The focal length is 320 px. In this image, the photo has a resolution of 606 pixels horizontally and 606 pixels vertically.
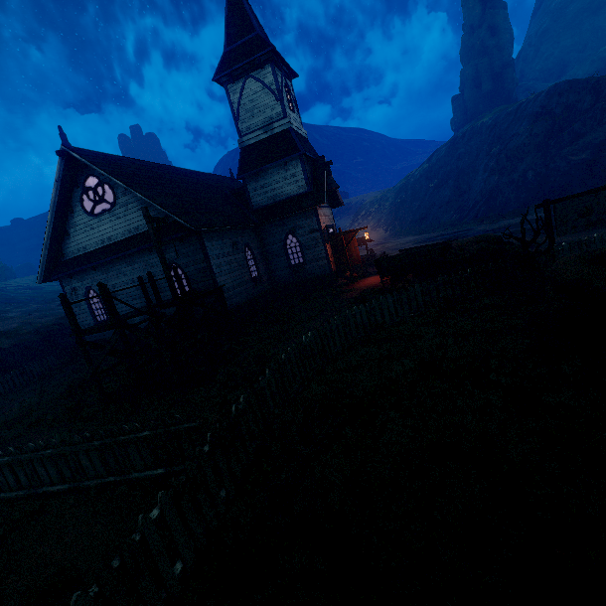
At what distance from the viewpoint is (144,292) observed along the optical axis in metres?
12.6

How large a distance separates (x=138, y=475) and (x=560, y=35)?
115 m

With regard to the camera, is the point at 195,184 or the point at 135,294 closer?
the point at 135,294

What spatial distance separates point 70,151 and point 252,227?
9.35 metres

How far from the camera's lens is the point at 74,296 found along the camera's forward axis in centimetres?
1807

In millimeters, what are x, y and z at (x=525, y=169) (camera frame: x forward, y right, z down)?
(35043, 24353, -14739)

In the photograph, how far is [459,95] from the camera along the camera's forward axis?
2513 inches

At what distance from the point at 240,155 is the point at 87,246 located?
10.0m

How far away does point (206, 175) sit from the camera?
2393 centimetres

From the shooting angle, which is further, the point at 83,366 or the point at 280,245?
the point at 280,245

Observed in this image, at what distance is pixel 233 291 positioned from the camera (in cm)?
1624

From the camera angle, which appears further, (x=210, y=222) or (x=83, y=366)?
(x=83, y=366)

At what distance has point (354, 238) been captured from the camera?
19633 mm

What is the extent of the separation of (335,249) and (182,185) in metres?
9.81

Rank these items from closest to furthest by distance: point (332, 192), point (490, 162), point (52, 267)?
point (52, 267) → point (332, 192) → point (490, 162)

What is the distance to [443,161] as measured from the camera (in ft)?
178

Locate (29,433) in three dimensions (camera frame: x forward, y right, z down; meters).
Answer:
(9.29, -8.05, 3.82)

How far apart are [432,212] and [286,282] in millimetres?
37834

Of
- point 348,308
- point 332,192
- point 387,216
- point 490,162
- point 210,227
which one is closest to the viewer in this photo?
point 348,308

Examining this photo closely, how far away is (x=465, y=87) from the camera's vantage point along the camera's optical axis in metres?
61.5

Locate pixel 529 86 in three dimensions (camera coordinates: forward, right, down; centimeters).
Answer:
(7136, 5047, -4842)

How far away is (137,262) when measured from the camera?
16011mm

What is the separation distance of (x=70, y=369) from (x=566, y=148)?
4585cm
